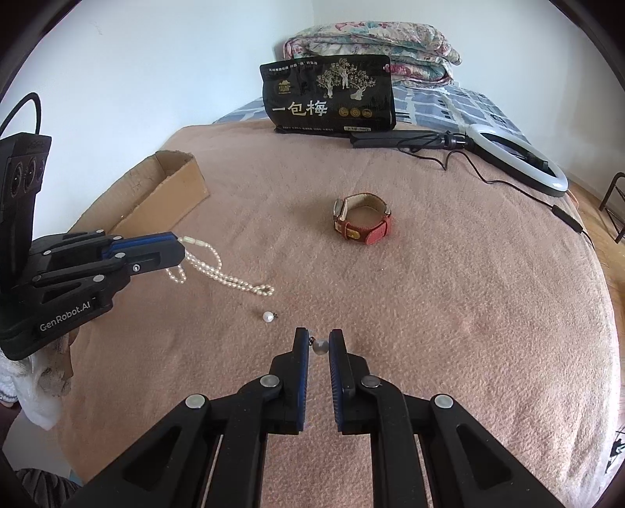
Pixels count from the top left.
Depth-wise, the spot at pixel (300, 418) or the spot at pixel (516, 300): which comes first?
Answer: The nearer one is the spot at pixel (300, 418).
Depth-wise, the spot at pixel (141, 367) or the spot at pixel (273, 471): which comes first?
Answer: The nearer one is the spot at pixel (273, 471).
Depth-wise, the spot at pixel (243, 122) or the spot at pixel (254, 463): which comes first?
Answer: The nearer one is the spot at pixel (254, 463).
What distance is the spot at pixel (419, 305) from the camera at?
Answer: The spot at pixel (419, 305) sits about 18 centimetres away.
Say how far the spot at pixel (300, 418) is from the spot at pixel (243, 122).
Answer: I'd say 60 centimetres.
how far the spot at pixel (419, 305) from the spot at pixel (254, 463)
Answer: My estimate is 17 centimetres.
